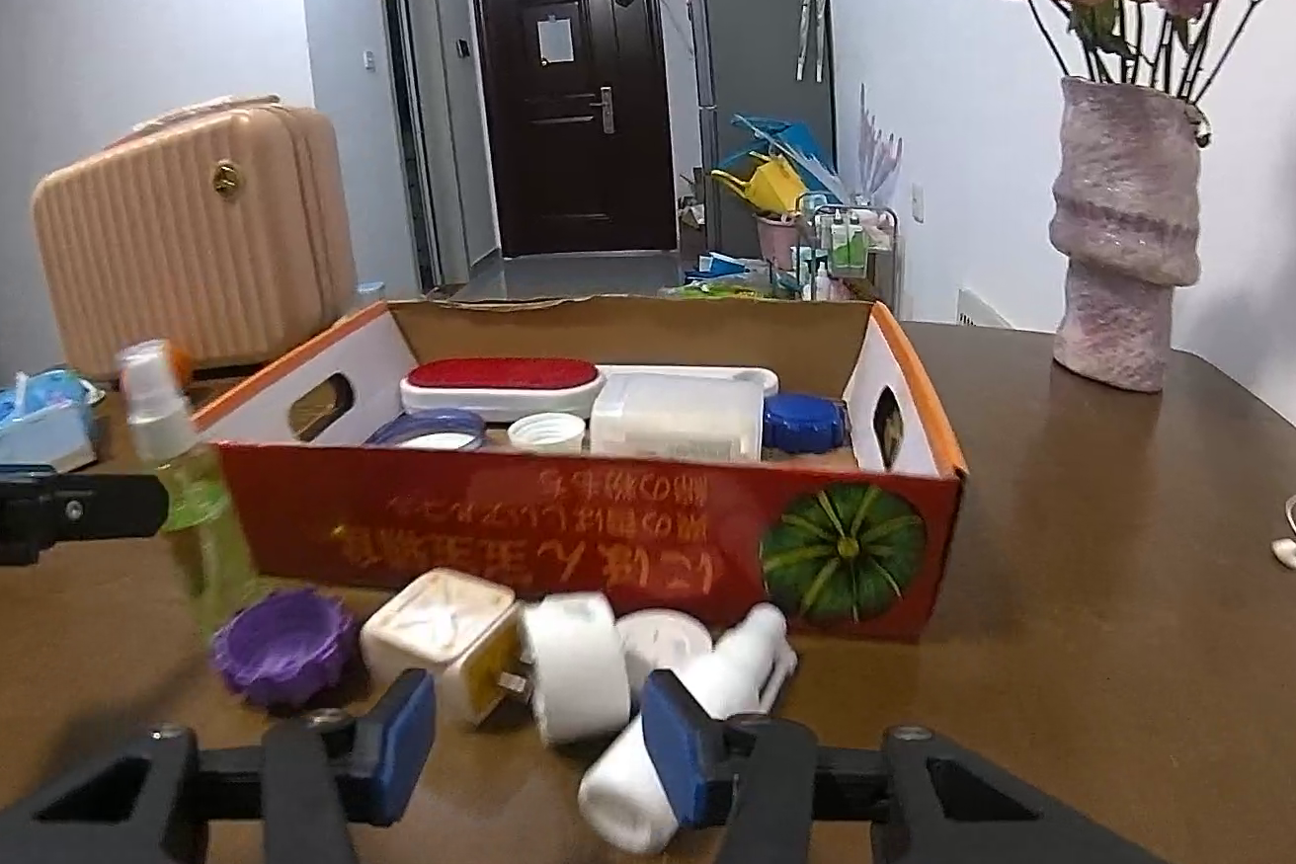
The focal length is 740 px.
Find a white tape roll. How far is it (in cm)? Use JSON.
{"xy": [573, 644], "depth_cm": 20.3}
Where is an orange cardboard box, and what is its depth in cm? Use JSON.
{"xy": [847, 550], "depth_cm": 23.0}
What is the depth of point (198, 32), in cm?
224.2
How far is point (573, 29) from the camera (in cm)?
386.1
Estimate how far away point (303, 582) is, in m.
0.315
